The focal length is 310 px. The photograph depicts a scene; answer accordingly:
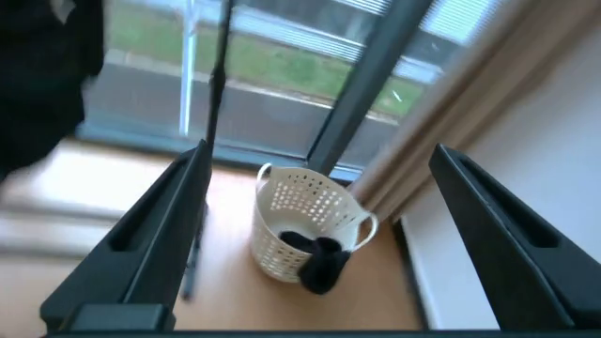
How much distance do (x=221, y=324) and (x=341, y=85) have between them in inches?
41.37

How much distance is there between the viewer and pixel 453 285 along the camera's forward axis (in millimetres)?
1221

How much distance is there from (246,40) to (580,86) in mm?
1116

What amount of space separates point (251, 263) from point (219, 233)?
17.8cm

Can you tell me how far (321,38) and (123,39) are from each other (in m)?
0.746

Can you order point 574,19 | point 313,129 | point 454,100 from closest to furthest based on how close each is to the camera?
point 574,19 → point 454,100 → point 313,129

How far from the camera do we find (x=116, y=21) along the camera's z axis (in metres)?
1.064

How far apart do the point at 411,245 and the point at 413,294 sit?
22.2cm

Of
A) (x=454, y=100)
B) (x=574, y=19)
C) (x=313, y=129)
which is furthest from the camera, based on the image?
(x=313, y=129)

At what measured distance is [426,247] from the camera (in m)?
1.396

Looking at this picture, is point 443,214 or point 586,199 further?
point 443,214

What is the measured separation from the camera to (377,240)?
151.1 centimetres

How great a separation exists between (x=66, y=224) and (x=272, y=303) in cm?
78.9

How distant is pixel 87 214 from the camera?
1089 mm

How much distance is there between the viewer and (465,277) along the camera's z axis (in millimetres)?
1180

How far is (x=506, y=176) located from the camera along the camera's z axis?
3.623 feet

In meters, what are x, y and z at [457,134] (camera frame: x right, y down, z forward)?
(0.575, -0.128, 1.085)

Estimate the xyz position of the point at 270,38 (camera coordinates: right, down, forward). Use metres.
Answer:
(-0.104, -0.499, 1.149)

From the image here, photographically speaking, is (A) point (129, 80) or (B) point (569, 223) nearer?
(B) point (569, 223)

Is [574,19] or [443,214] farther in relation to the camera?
[443,214]

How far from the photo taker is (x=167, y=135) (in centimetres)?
139.9

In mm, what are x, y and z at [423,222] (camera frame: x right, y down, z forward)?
(599, 249, 1451)

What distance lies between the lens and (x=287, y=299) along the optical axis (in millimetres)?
1183
